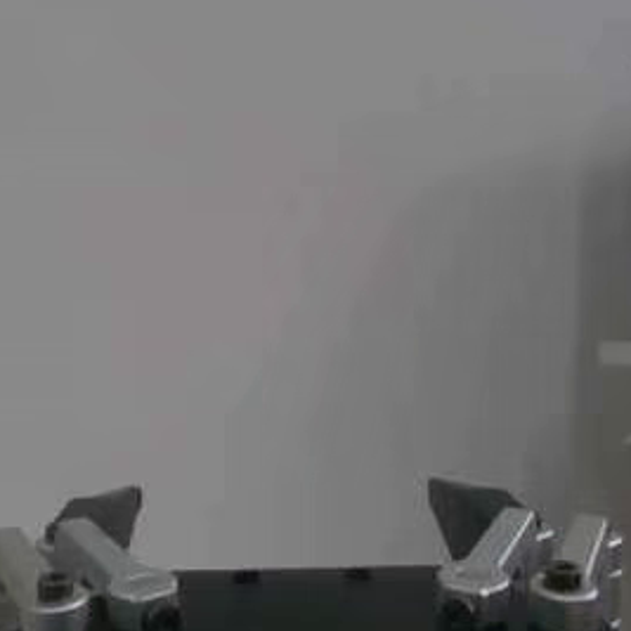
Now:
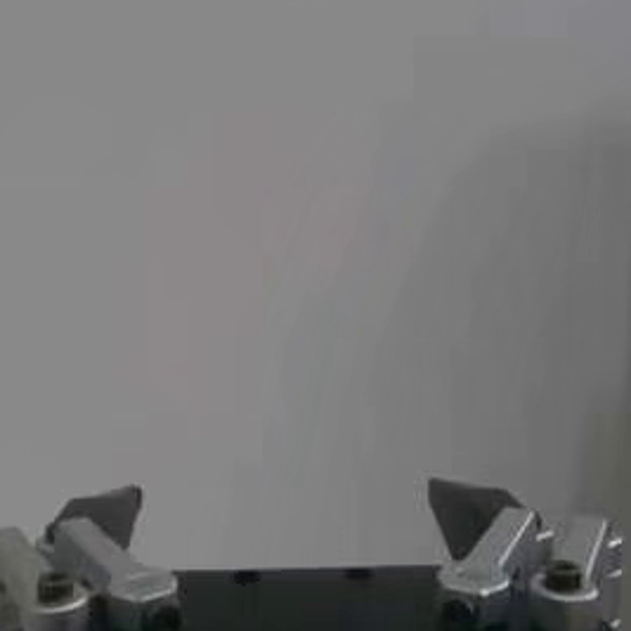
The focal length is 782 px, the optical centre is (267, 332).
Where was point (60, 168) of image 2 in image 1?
[12, 214]
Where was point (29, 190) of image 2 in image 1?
out of view
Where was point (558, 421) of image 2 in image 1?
[504, 454]
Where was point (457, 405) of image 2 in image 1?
[404, 439]
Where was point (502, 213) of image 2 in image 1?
[446, 252]
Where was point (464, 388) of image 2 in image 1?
[410, 423]
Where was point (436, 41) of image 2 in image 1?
[379, 87]
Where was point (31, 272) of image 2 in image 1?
out of view
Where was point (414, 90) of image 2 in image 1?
[359, 135]
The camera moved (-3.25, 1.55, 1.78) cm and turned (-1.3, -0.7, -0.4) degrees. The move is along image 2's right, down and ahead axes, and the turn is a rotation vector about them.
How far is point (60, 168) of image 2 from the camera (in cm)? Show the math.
In image 1: (12, 214)
Lens distortion: small
With the camera's turn undone = (12, 214) rotated by (1.3, 0.7, 0.4) degrees = (22, 195)
Shift in x = 22 - 60 = -38 px
Pixels from centre = 22 - 267 = -245 px
Depth = (focal length * move right - pixels from centre * move ahead) / shift = (782 * (-3.25) - (-245) * 1.78) / (-38) = (-2541.5 - (-436.1)) / (-38) = -2105.4 / (-38) = 55.4 cm
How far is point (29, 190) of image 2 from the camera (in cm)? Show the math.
In image 1: out of view, so can't triangulate
Depth by eye: about 55.6 cm
